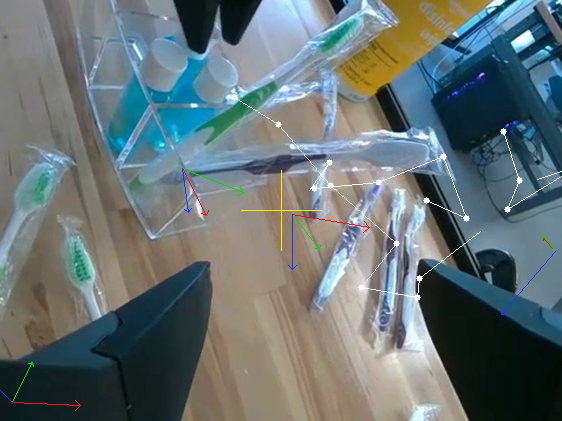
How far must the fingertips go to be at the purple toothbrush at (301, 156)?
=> 12.9 centimeters
